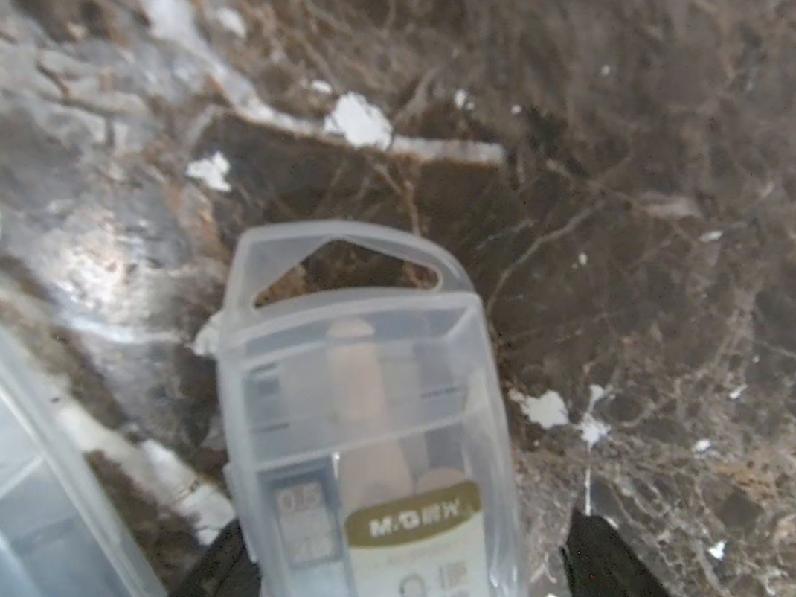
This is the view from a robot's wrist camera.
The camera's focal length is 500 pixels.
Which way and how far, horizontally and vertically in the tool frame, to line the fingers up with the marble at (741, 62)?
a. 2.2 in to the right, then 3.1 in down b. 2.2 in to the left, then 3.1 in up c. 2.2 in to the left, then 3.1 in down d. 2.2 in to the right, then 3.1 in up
d. 2.2 in to the right, then 3.1 in up
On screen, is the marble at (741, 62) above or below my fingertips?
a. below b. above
b. above
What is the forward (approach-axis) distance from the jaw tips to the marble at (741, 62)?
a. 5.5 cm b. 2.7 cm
b. 2.7 cm
